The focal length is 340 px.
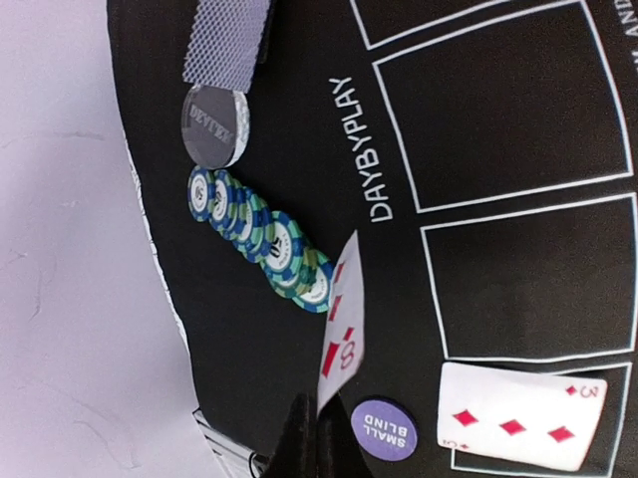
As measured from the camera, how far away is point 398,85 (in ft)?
0.439

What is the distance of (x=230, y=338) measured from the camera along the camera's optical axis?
26.0 centimetres

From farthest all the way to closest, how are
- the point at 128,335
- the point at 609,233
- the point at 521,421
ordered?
the point at 128,335 > the point at 521,421 > the point at 609,233

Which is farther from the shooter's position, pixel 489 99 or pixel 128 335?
pixel 128 335

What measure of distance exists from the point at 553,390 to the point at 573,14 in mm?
159

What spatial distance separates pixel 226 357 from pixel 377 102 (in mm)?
233

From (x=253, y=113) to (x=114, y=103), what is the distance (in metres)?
0.258

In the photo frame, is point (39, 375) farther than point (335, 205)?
Yes

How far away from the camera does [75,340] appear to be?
0.282 meters

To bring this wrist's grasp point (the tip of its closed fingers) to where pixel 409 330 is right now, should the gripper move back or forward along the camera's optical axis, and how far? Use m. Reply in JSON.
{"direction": "forward", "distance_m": 0.071}

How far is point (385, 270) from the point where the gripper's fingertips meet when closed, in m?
0.085

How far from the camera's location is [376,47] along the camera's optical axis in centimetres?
13.4

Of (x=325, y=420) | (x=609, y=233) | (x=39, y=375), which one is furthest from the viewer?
(x=39, y=375)

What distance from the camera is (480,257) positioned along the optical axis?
134mm

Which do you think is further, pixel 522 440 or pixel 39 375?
pixel 39 375

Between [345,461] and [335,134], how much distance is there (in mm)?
138

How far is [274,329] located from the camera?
22.6 cm

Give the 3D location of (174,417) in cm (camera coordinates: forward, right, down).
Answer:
(36.7, -18.1, 23.4)

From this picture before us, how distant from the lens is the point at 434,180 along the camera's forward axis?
13.7cm

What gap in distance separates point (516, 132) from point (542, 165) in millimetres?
16

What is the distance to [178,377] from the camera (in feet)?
1.221

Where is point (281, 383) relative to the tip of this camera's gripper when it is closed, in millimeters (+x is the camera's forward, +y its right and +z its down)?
(143, -26, 59)

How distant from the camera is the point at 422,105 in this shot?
131 millimetres

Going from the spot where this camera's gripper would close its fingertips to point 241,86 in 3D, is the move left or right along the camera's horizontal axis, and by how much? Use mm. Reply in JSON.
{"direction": "left", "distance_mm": 40}

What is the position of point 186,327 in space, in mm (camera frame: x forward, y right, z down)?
(302, -124, 88)

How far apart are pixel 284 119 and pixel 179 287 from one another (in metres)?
0.189

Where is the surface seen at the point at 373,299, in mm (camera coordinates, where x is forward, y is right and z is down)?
(172, 30, 33)
